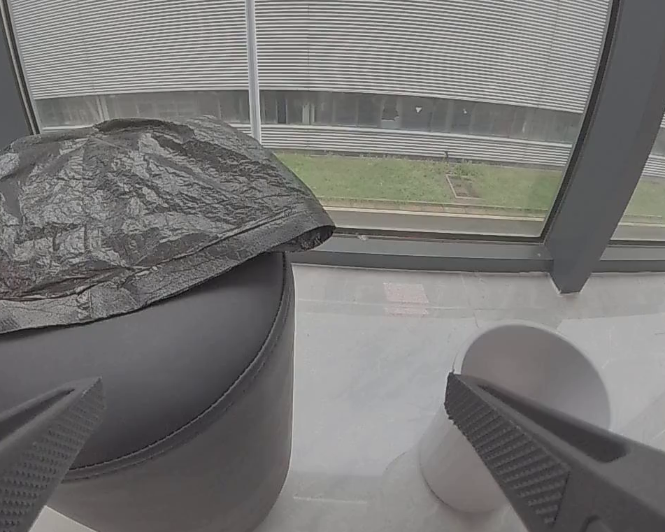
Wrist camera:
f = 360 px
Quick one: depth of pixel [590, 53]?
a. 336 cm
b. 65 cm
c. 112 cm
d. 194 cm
b. 65 cm
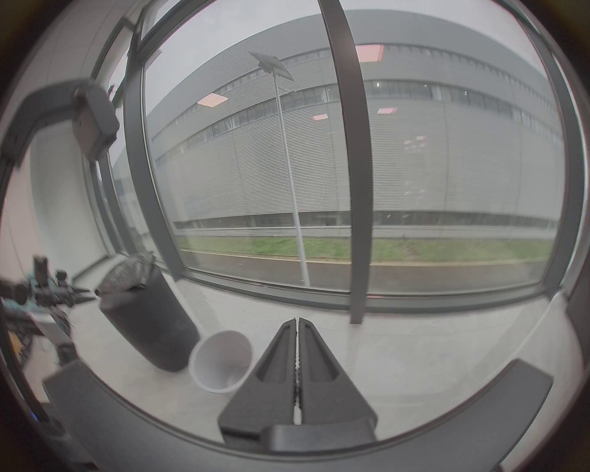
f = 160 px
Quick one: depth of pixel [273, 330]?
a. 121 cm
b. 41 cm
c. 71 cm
c. 71 cm
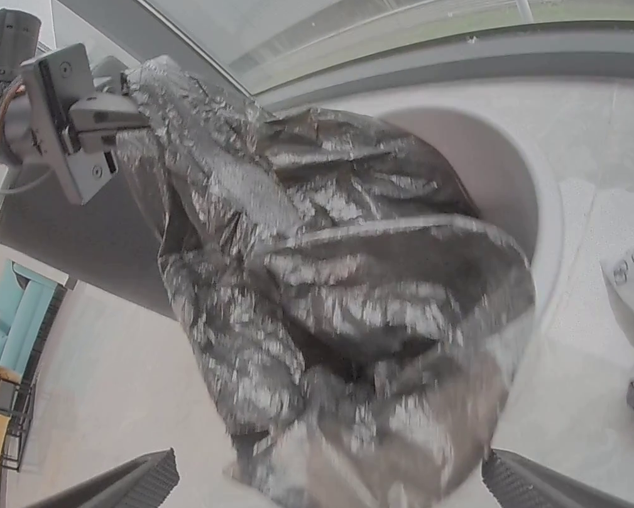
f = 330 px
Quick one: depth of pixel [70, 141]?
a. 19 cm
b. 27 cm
a. 19 cm
